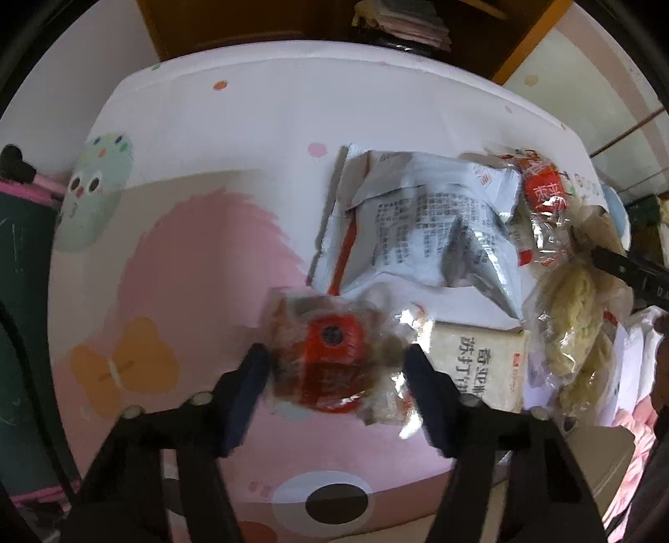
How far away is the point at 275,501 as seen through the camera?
0.363 feet

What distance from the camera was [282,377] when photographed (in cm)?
10.5

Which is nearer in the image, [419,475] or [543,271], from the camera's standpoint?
[419,475]

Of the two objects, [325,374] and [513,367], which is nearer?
[325,374]

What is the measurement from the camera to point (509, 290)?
0.323ft

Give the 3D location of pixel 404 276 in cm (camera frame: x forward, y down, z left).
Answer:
(11.5, 0.2, -3.2)

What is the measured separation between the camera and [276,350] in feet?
0.364

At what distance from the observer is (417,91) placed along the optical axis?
178 millimetres

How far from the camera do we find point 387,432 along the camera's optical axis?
12.7 centimetres

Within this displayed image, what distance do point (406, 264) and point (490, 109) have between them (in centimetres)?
22.5

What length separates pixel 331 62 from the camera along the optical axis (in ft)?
0.571

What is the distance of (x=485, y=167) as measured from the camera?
0.106m

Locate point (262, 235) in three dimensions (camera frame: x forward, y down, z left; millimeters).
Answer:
(140, -21, 40)

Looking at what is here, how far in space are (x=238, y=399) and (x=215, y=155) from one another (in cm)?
14.7

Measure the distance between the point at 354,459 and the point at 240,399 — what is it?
0.092m

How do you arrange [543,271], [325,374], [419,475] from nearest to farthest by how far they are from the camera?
1. [325,374]
2. [419,475]
3. [543,271]

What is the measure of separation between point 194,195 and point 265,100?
0.091m
